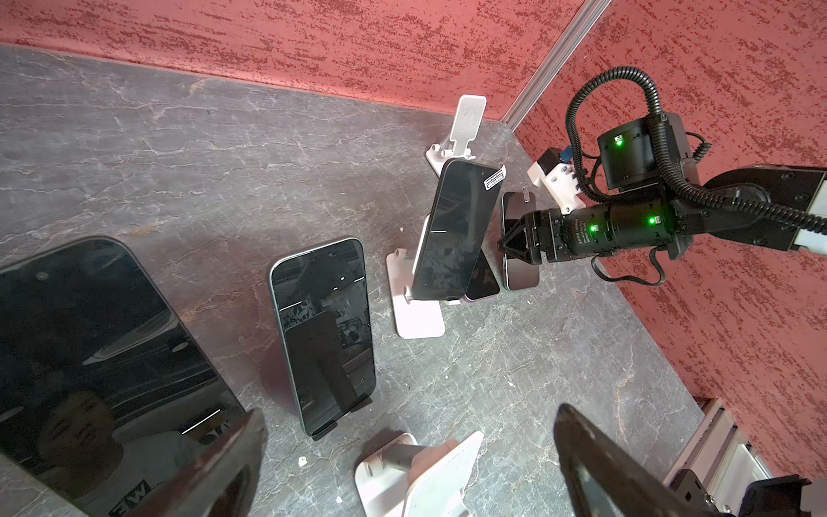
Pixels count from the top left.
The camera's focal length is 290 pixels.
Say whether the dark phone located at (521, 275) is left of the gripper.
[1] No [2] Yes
1

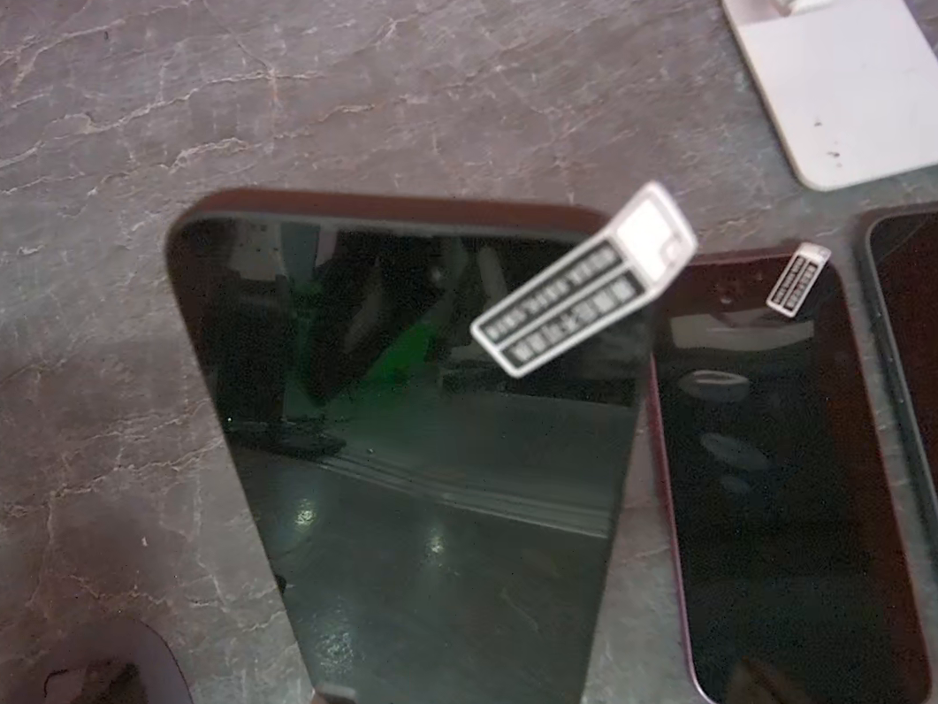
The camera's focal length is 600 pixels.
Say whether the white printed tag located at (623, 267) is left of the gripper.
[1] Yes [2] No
2

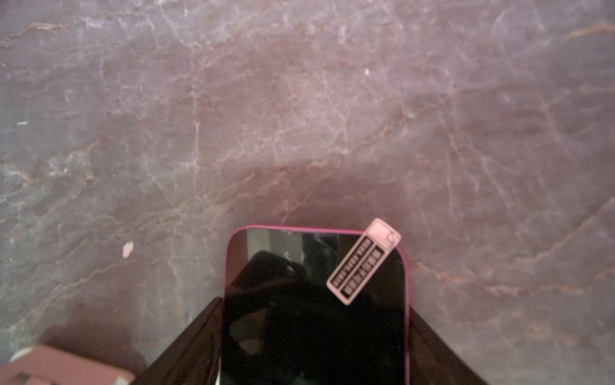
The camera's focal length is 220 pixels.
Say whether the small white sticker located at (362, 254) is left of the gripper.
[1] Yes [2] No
2

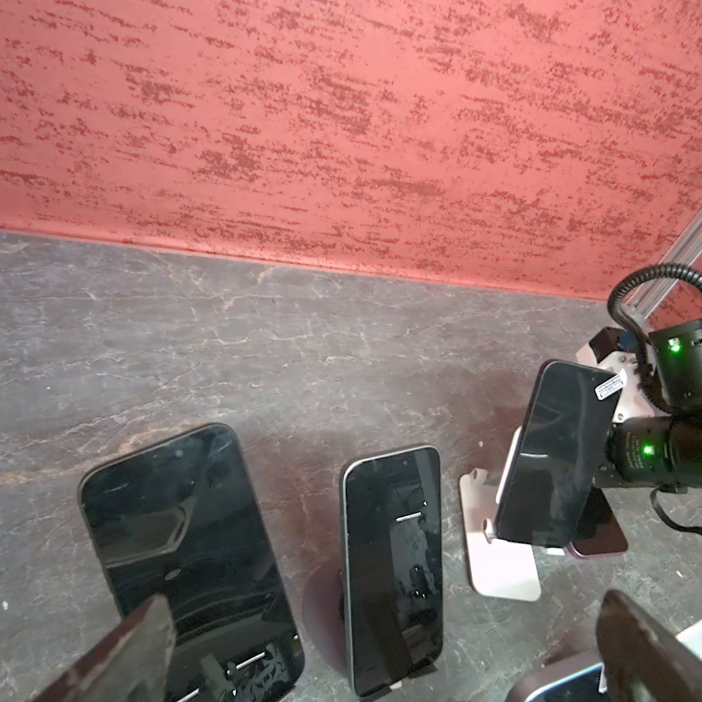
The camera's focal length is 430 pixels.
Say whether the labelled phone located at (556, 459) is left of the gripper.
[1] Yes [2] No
2

